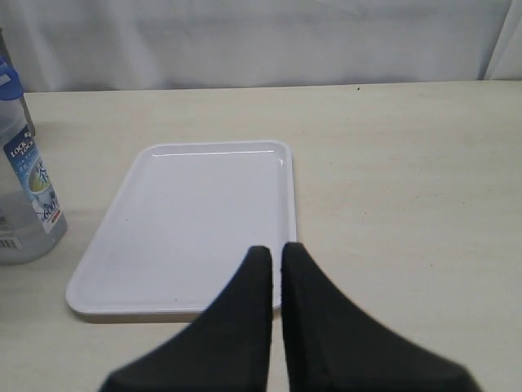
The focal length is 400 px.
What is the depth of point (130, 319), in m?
0.323
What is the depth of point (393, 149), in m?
0.514
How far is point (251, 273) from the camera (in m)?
0.095
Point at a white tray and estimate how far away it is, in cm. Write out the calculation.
Pixel: (192, 204)
Edge pixels: (97, 231), (295, 224)
Size in the image = √((295 − 97)² + (231 − 224)²) = 198 px
Real size ≈ 19.4 cm
Depth = focal length × real size / size in the image = 400 × 19.4 / 198 = 39.2 cm
